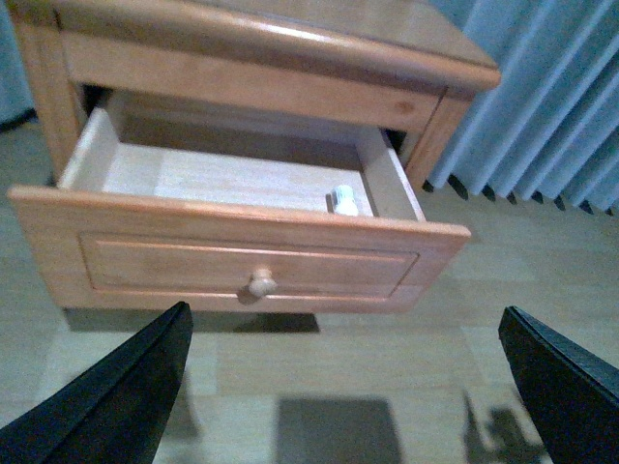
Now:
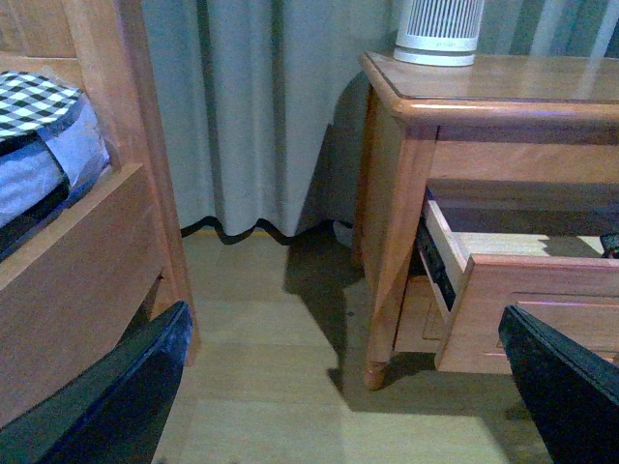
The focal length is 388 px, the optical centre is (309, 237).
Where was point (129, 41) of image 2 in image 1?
out of view
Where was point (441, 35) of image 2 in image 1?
out of view
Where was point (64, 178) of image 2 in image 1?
out of view
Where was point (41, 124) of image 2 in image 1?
out of view
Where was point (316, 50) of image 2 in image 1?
out of view
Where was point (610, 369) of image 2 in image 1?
on the gripper
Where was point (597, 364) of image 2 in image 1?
on the gripper
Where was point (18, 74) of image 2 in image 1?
out of view
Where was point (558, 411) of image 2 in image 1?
on the gripper
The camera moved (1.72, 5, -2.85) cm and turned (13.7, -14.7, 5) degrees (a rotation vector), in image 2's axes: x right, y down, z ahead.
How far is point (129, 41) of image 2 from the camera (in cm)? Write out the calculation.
Same point in image 1: out of view, so can't triangulate
Depth ≈ 41.6 cm
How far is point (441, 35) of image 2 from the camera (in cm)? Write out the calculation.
Same point in image 1: out of view, so can't triangulate
Depth ≈ 57.1 cm
